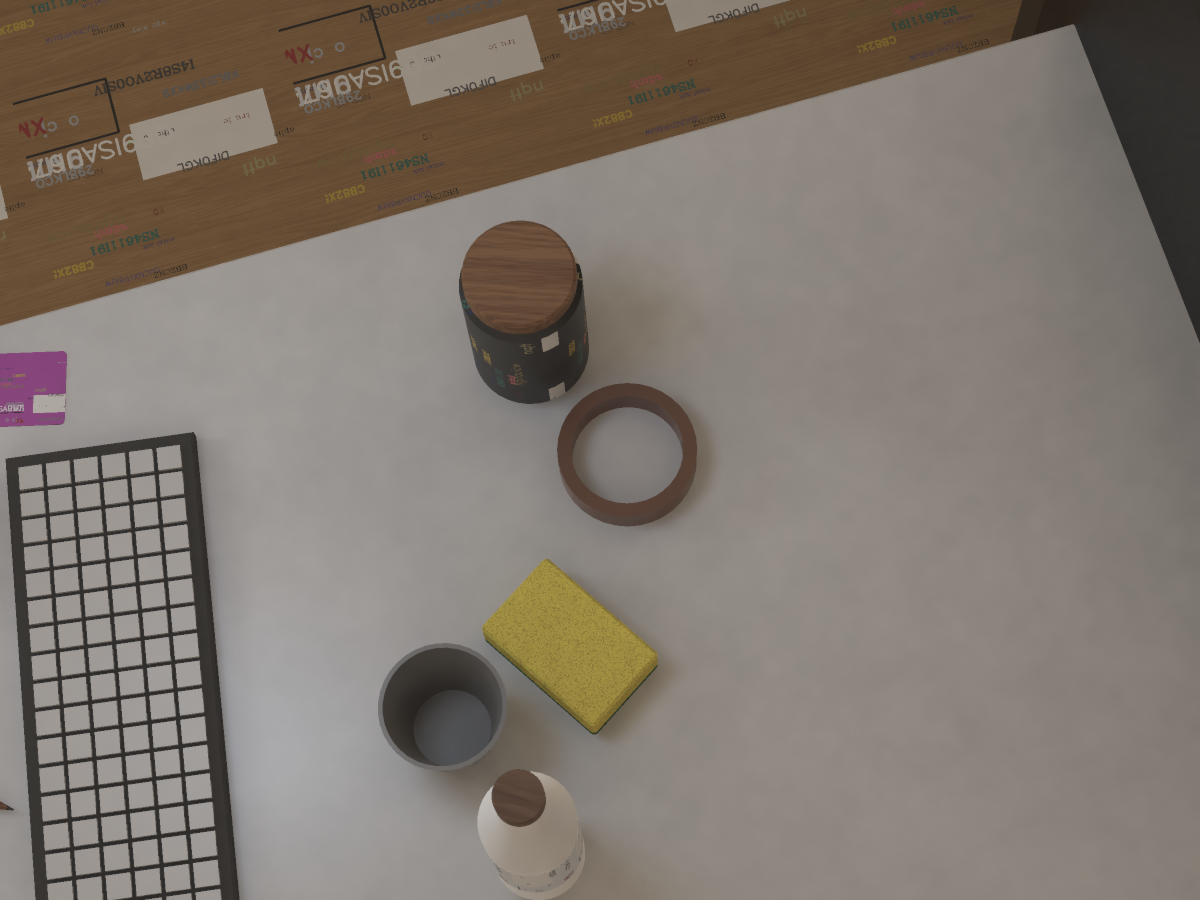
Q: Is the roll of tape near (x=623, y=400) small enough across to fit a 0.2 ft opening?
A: Nope
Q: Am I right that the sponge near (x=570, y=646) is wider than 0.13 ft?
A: Yep
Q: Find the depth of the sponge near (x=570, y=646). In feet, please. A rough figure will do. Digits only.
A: 5
